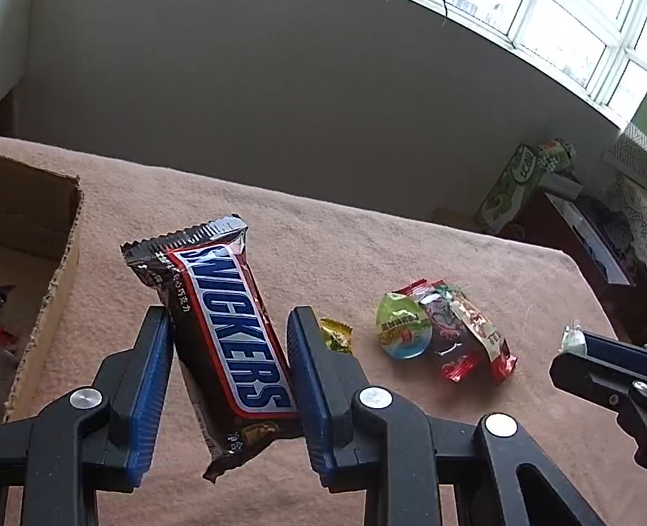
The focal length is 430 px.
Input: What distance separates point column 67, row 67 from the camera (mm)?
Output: 582 millimetres.
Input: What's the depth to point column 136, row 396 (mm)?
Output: 76 millimetres.
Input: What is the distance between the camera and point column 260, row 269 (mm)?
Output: 299 millimetres.
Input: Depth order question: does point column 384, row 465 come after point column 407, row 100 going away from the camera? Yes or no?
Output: No.
